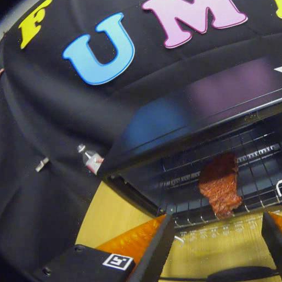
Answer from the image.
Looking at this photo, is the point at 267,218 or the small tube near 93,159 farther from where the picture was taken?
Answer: The small tube near 93,159 is further.
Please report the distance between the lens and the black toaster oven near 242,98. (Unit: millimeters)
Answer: Around 166 mm.
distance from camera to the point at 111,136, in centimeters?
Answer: Roughly 90.1 cm from the viewpoint.
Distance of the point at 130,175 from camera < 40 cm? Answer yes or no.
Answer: yes
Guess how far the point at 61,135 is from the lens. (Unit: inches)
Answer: Estimated at 35.8 in.
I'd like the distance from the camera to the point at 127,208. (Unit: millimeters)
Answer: It's roughly 474 mm from the lens.
